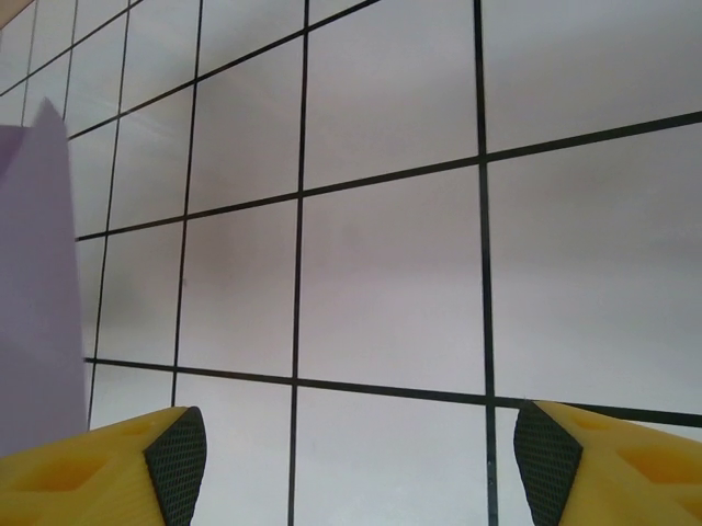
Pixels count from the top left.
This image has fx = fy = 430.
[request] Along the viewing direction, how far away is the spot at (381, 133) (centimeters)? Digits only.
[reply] 21.5
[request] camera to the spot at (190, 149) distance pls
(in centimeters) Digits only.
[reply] 29.9
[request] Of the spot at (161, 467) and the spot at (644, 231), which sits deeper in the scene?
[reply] spot at (644, 231)
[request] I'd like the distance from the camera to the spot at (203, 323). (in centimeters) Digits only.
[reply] 26.8
